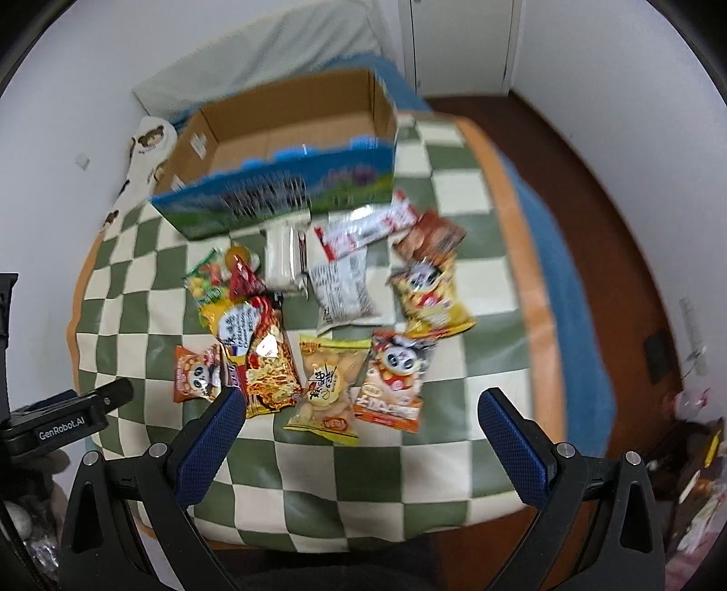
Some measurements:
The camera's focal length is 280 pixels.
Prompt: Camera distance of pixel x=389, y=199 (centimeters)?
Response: 37.3 centimeters

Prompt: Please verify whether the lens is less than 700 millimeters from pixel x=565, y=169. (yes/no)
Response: No

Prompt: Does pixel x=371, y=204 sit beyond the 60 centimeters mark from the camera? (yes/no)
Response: No

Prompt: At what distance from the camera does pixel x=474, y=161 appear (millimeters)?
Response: 398 millimeters

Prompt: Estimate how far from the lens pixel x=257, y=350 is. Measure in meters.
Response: 0.336 meters

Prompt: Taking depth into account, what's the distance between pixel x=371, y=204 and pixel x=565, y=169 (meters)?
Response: 1.802 meters

